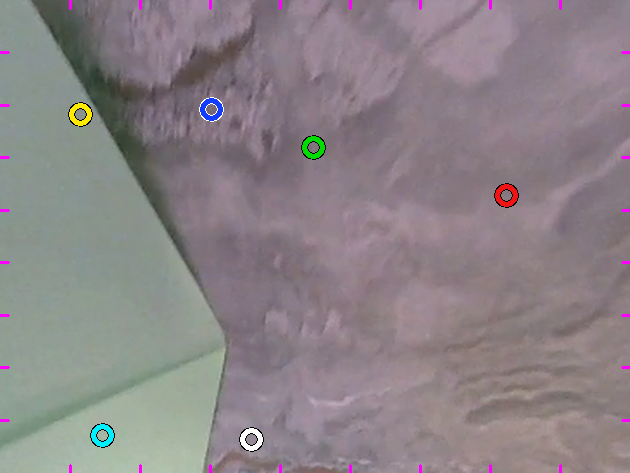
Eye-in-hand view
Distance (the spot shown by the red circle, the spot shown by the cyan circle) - 0.11 m.
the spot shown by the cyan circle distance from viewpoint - 0.15 m.
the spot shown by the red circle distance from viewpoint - 0.09 m.
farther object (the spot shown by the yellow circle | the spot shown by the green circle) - The spot shown by the yellow circle.
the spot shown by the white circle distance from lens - 0.12 m.
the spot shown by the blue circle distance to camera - 0.11 m.
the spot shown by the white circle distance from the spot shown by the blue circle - 0.06 m.
